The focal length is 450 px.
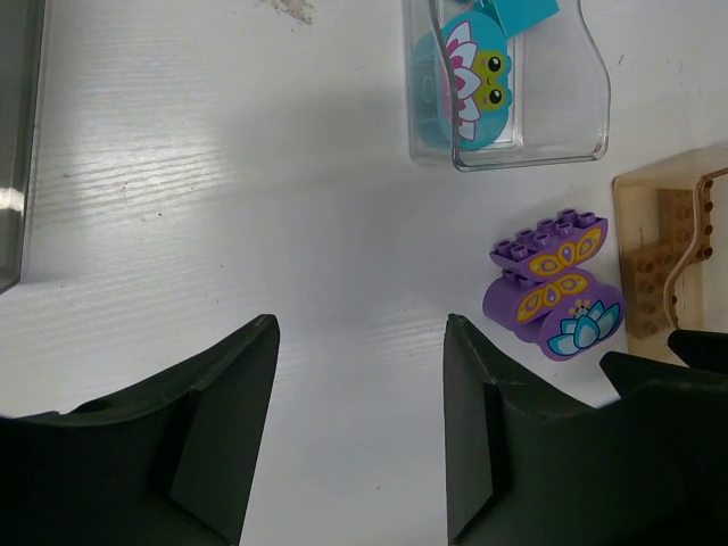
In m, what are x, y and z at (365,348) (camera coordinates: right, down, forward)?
(0.001, 0.044, 0.275)

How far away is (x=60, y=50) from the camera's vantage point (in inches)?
7.90

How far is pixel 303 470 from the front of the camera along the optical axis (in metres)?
0.286

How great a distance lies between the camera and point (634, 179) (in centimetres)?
28.9

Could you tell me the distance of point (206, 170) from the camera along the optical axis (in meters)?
0.228

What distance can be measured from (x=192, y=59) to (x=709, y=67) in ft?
1.041

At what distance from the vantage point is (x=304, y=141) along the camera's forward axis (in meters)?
0.237

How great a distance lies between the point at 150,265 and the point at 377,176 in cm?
13.0

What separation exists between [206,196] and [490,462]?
0.201m

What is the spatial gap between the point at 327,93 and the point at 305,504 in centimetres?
25.4

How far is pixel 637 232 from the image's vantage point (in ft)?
0.981

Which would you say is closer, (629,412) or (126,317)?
(629,412)

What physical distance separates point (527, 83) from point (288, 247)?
0.168 metres

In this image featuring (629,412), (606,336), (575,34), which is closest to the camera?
(629,412)

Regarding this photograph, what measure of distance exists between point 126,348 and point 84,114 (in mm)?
120

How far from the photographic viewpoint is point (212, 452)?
0.300 ft

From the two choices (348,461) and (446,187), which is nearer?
(446,187)

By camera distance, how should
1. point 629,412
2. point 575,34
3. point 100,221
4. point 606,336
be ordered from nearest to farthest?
1. point 629,412
2. point 100,221
3. point 575,34
4. point 606,336

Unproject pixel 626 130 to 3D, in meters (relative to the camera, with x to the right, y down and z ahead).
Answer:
(0.168, -0.094, 0.284)

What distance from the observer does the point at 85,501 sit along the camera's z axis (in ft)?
0.173

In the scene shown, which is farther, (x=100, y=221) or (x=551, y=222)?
(x=551, y=222)

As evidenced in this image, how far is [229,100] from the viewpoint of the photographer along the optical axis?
0.223 meters

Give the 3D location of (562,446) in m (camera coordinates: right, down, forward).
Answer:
(0.023, 0.020, 0.052)
